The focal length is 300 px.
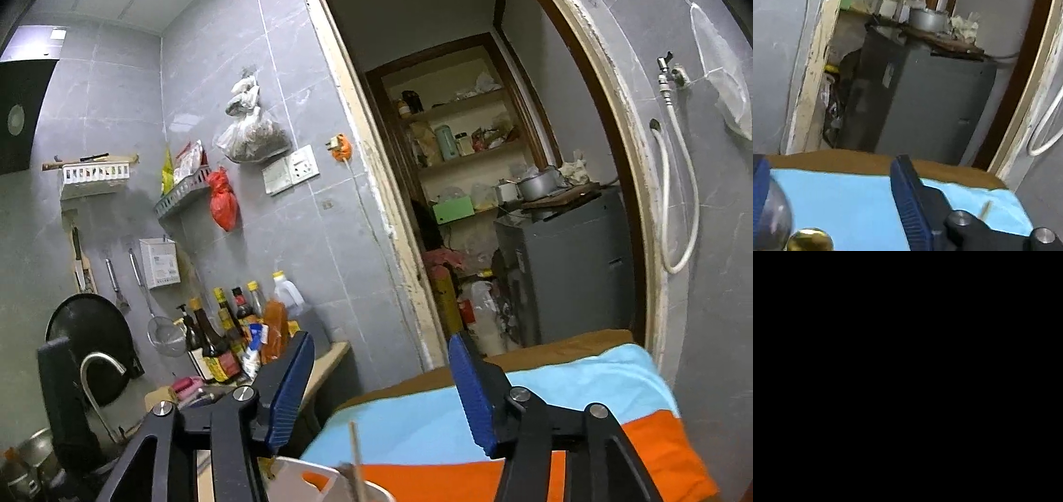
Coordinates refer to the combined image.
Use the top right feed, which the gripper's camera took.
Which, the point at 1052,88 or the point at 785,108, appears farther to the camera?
the point at 1052,88

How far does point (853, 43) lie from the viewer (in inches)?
77.60

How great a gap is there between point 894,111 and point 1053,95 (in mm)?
630

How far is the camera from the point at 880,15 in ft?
6.029

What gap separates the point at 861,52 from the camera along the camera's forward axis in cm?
154.1

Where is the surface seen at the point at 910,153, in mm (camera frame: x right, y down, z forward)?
(13, 131, 1364)

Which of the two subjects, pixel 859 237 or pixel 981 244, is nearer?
pixel 981 244

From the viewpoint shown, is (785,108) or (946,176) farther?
(785,108)

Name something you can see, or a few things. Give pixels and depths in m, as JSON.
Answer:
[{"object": "open doorway", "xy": [932, 40], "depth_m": 1.306}, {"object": "gold spoon", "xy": [810, 247], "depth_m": 0.162}, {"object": "silver spoon", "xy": [771, 221], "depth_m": 0.150}]

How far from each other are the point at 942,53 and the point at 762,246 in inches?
45.72

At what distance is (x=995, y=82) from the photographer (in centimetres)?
137.7

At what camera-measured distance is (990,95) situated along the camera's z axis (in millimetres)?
1398

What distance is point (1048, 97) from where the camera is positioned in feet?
3.153

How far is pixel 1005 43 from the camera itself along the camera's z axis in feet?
4.375

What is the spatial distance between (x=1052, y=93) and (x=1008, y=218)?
24.17 inches

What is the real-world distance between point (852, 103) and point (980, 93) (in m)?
0.692

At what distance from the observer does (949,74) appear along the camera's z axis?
122.8cm

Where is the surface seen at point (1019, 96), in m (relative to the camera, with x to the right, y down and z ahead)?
(0.403, -0.090, 1.009)
